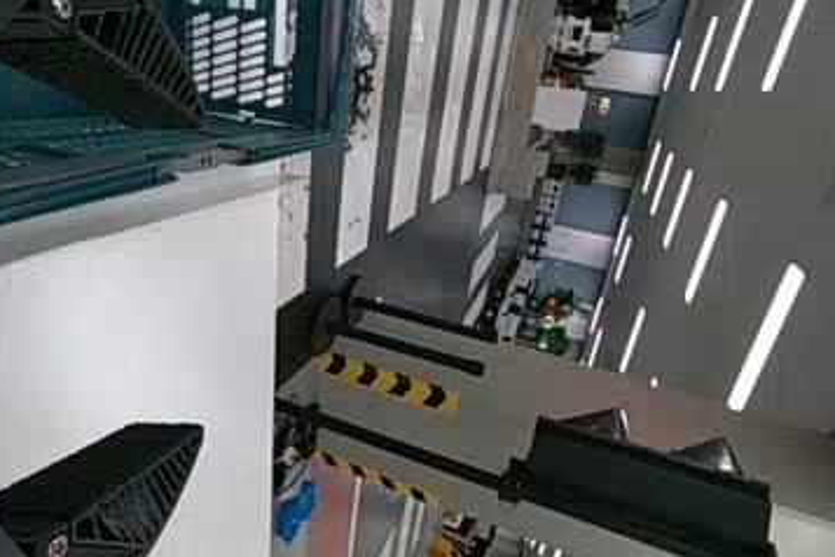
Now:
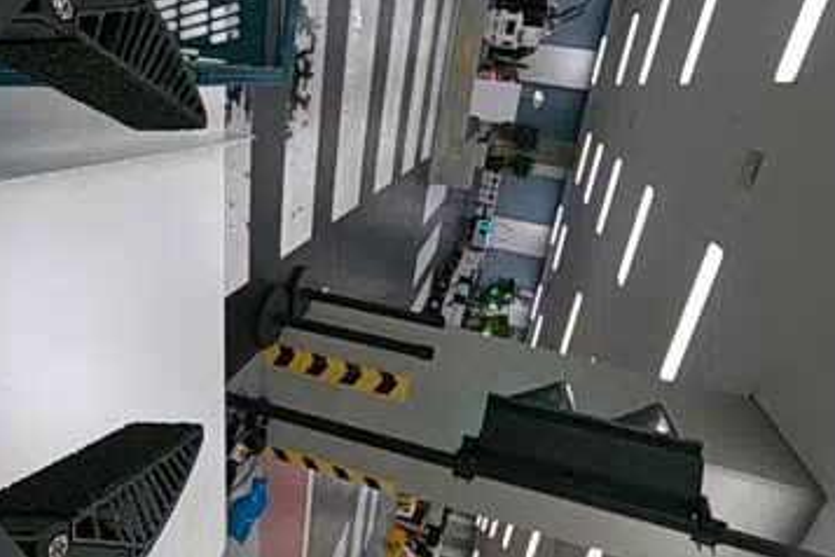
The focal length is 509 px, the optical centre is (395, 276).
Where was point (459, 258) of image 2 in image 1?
[516, 268]
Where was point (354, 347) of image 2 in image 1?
[404, 359]
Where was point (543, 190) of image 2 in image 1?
[608, 200]
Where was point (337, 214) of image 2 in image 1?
[394, 223]
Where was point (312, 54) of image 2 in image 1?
[373, 70]
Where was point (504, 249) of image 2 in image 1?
[563, 259]
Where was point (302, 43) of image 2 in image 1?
[364, 58]
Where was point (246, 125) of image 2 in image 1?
hidden
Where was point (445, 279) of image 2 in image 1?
[501, 289]
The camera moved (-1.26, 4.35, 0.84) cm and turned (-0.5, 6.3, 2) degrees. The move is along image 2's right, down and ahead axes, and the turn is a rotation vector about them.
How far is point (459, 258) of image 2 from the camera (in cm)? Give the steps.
In image 1: (516, 268)
Lens distortion: small
Without the rotation = (516, 268) rotated by (0.5, -6.3, -2) degrees = (458, 261)
Shift in y = 261 - 258 = 3 px, too small to triangulate
Estimated depth ~ 1184.8 cm
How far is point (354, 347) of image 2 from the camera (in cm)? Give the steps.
In image 1: (404, 359)
Lens distortion: small
Without the rotation = (404, 359) rotated by (0.5, -6.3, -2) degrees = (351, 355)
Shift in y = 355 - 347 = 8 px, too small to triangulate
Estimated depth ~ 284.3 cm
